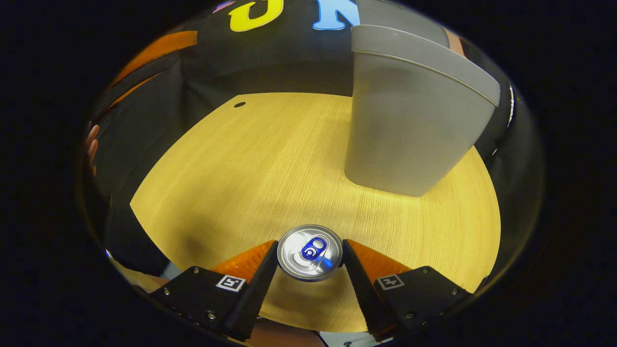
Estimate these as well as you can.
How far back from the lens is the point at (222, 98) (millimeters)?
568 mm
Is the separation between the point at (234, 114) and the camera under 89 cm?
yes
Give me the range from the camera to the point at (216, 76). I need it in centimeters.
47.0 cm
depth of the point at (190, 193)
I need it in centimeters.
27.0 cm
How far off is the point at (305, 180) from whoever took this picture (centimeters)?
28.1 cm
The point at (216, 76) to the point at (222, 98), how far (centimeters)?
14.3 cm
